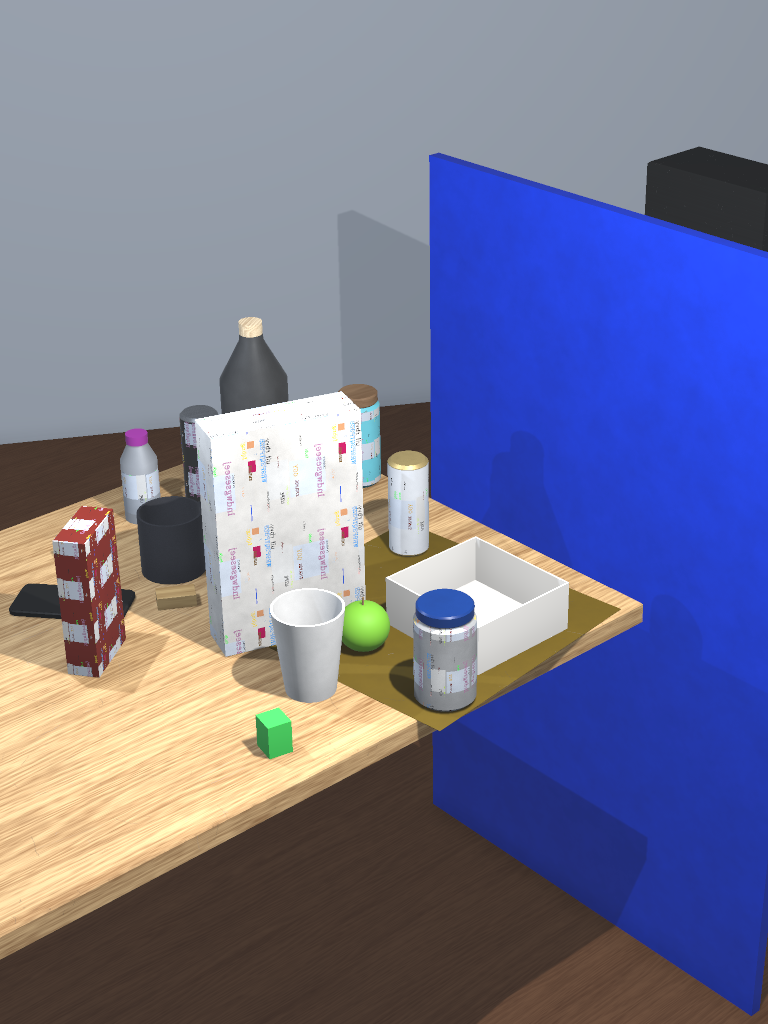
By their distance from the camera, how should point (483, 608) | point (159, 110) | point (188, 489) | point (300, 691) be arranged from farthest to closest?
point (159, 110) → point (188, 489) → point (483, 608) → point (300, 691)

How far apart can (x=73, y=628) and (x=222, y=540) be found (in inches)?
8.01

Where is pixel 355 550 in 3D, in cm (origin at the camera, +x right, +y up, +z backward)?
(-3.4, -4.6, -215.3)

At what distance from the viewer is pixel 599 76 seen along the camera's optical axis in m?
4.60

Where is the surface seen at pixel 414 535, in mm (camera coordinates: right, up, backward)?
(40, -31, -2335)

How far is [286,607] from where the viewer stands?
206.1 centimetres

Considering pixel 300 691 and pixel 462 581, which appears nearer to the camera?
pixel 300 691

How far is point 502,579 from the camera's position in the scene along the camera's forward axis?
7.377 feet

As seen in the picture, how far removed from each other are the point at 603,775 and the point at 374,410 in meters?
0.80

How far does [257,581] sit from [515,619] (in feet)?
1.01

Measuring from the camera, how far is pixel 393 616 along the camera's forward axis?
2190 mm

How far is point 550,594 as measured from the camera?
2140 millimetres

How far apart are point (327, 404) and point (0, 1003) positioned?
4.365 ft

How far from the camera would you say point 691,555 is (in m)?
2.59

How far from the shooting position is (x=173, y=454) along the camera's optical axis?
4663 millimetres

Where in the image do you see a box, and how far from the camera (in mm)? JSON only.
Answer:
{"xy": [89, 590], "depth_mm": 2052}

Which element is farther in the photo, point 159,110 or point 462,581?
point 159,110

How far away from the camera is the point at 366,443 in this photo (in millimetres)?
2497
